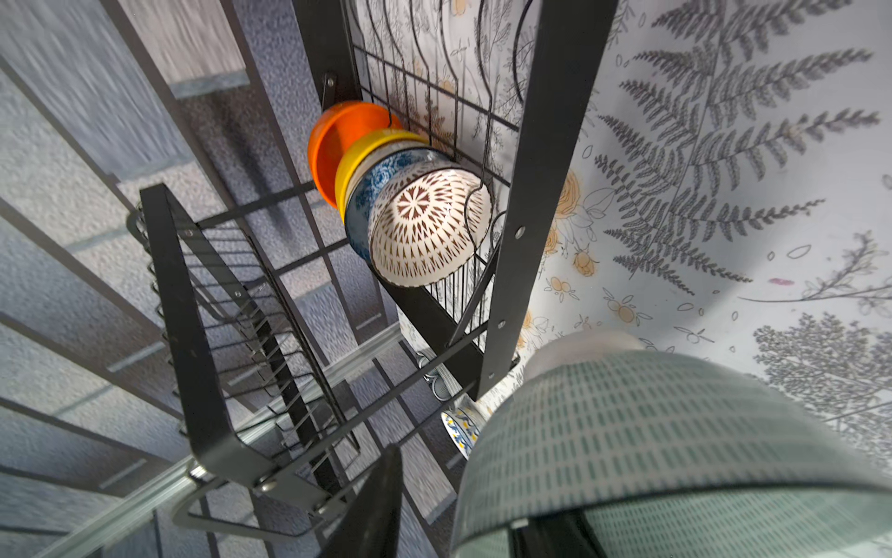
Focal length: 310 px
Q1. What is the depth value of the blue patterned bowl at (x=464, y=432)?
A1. 635 mm

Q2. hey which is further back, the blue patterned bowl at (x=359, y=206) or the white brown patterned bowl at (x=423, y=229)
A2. The white brown patterned bowl

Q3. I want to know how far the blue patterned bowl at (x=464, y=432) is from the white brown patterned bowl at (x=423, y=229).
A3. 469 mm

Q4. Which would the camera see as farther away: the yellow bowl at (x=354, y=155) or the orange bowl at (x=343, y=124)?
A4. The orange bowl

